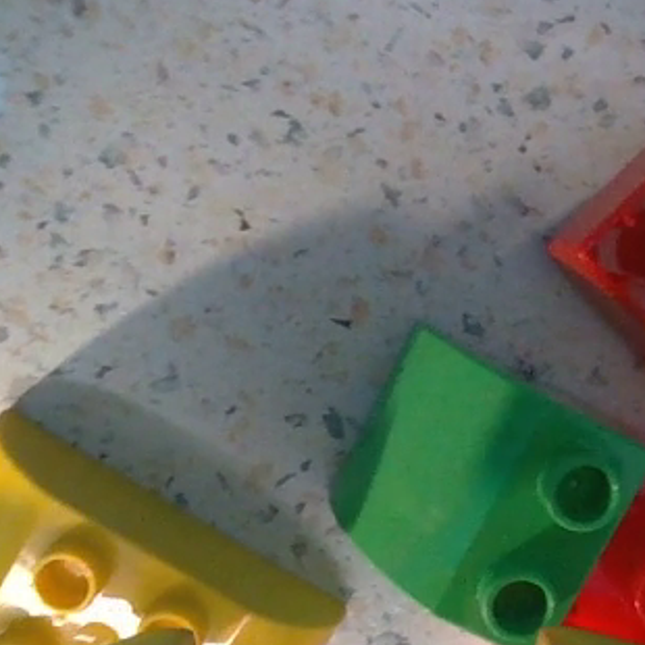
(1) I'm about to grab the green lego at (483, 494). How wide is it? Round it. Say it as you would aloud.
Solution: Four centimetres.
